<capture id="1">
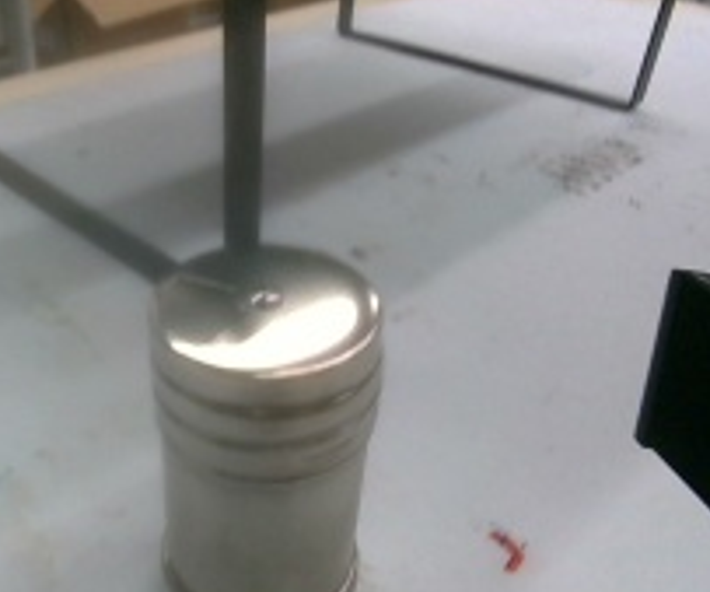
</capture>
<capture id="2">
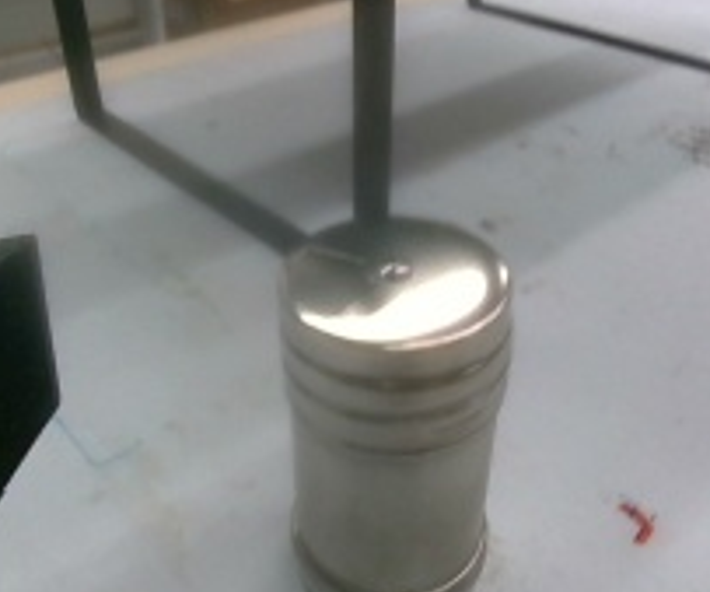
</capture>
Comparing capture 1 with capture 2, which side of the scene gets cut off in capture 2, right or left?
right
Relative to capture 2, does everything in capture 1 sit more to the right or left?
left
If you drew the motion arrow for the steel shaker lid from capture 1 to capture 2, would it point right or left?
right
